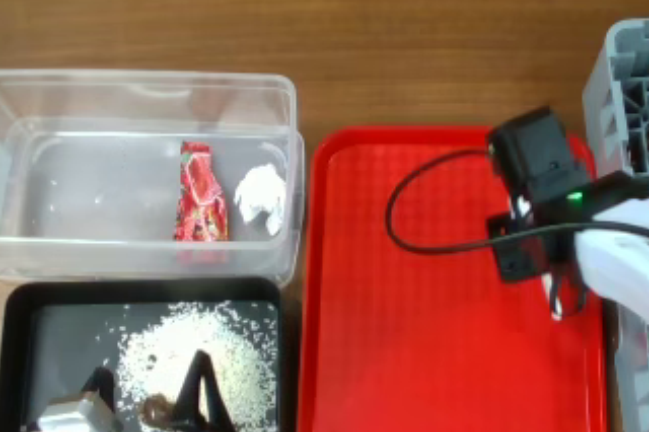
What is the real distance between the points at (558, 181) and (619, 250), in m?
0.118
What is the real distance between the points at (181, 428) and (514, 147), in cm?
33.0
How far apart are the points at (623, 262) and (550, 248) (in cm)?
6.8
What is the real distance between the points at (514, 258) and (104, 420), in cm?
37.8
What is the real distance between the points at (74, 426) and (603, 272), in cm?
42.5
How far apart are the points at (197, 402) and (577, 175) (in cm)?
33.4
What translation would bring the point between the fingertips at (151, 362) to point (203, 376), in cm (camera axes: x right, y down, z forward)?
4.8, 1.1, -2.0
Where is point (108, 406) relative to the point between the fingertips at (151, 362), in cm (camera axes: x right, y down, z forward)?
-4.0, 3.7, 1.5
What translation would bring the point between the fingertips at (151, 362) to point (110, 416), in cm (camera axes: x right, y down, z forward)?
-3.9, 4.6, 1.7
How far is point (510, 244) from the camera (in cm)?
82.9
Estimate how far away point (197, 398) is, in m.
0.699
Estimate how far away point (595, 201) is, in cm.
64.5
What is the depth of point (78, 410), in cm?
73.5
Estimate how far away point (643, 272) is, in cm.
58.3
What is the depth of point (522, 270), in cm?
83.2
